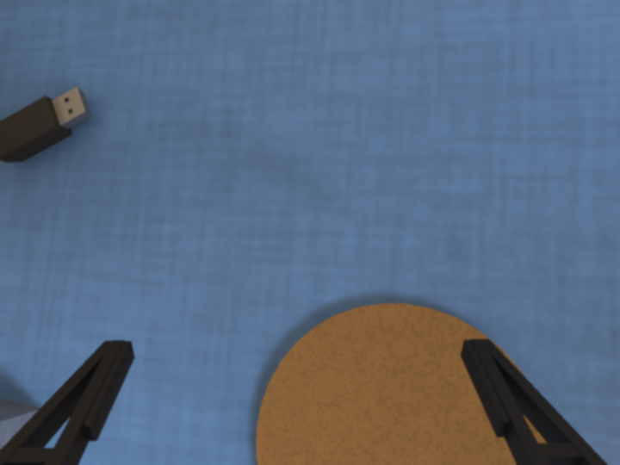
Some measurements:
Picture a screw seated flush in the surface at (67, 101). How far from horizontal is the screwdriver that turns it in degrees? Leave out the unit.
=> 90
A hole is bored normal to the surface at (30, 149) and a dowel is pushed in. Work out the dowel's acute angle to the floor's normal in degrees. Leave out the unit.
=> 90
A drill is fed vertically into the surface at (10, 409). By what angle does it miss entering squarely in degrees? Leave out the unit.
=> 90
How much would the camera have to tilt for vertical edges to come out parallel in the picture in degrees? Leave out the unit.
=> 76
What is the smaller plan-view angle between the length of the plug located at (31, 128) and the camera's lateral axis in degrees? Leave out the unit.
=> 24
